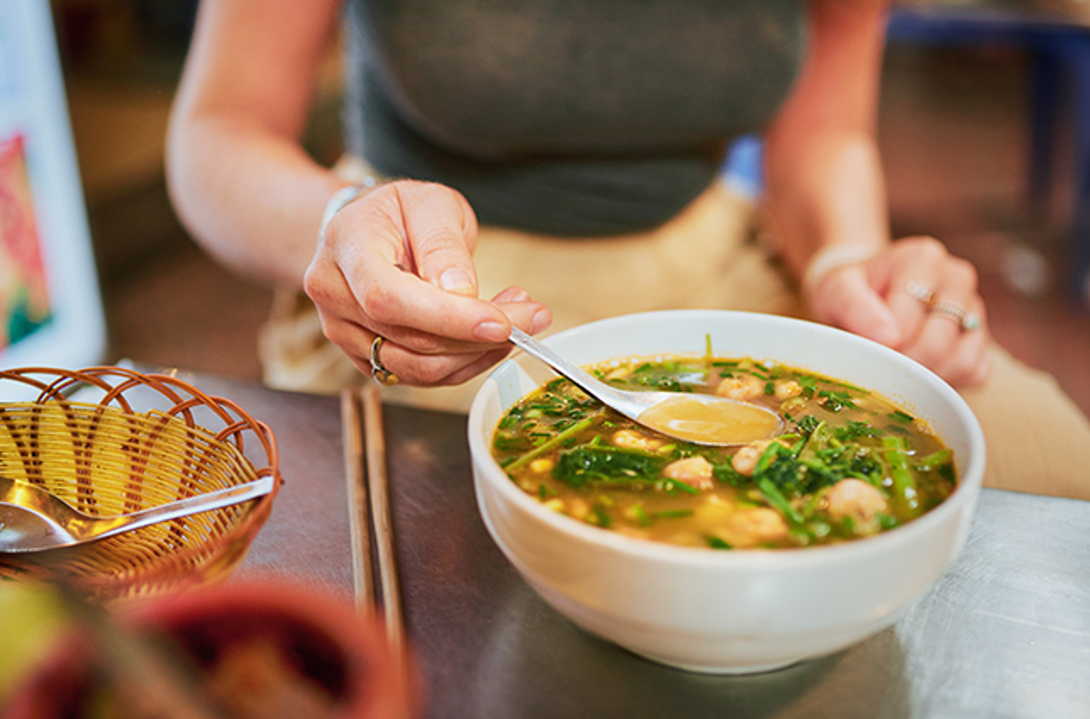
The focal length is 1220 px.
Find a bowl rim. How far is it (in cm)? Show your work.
Location: (738, 555)
Endpoints: (473, 463), (982, 473)
Size in the image = sqrt((982 - 473)^2 + (473 - 463)^2) = 509 px
Physical size: about 15.3 cm
Depth = focal length * physical size / size in the image = 1220 * 15.3 / 509 = 36.7 cm
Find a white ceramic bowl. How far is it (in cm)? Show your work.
Location: (745, 580)
Endpoints: (480, 509), (968, 514)
Size in the image = sqrt((968 - 480)^2 + (514 - 509)^2) = 488 px
Physical size: about 14.9 cm
Depth = focal length * physical size / size in the image = 1220 * 14.9 / 488 = 37.2 cm
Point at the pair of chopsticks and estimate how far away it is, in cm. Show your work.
Location: (372, 511)
Endpoints: (358, 389), (399, 663)
Size in the image = sqrt((399 - 358)^2 + (663 - 389)^2) = 277 px
Physical size: about 11.4 cm
Depth = focal length * physical size / size in the image = 1220 * 11.4 / 277 = 50.2 cm
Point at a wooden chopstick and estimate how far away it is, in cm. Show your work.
Location: (382, 518)
Endpoints: (368, 385), (399, 663)
Size in the image = sqrt((399 - 368)^2 + (663 - 385)^2) = 280 px
Physical size: about 11.1 cm
Depth = focal length * physical size / size in the image = 1220 * 11.1 / 280 = 48.4 cm
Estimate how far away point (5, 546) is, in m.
0.430
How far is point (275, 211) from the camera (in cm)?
63.5
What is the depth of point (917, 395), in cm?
46.2
